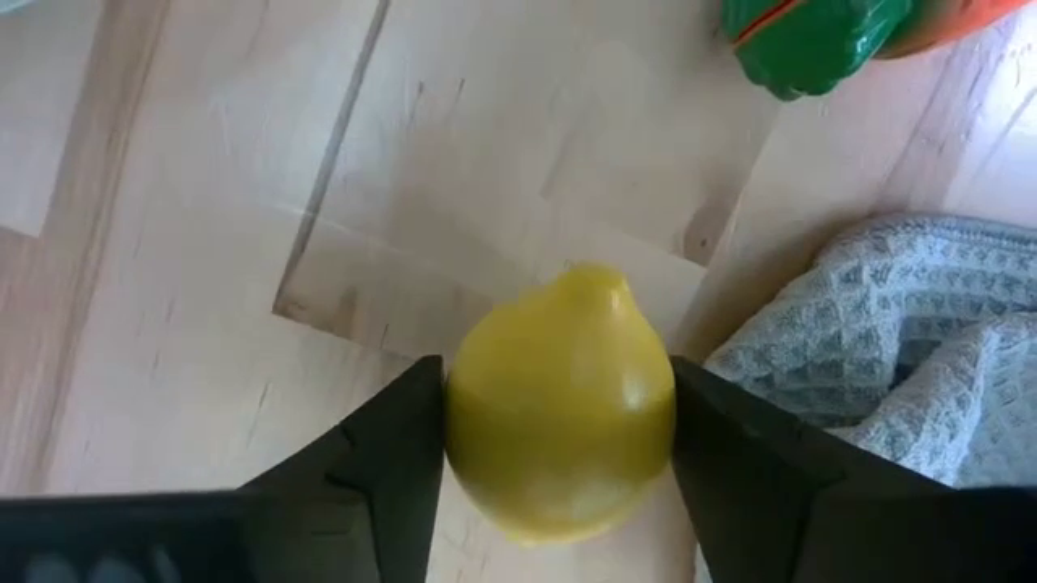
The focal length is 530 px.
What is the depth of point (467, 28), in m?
0.108
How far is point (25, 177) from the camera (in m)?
0.101
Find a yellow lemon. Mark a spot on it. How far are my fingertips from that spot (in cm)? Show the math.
Where the fingertips would meet: pixel (566, 380), depth ≈ 10.9 cm
Yellow lemon: pixel (558, 425), depth ≈ 8.9 cm
Forward = object depth − fingertip depth = 8.9 − 10.9 = -2.0 cm
Right of the fingertips ≈ -0.3 cm
Down from the fingertips ≈ 0.4 cm
Straight-line distance = √(forward² + right² + down²) = √((-2.0)² + (-0.3)² + 0.4²) = 2.1 cm
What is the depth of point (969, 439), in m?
0.118
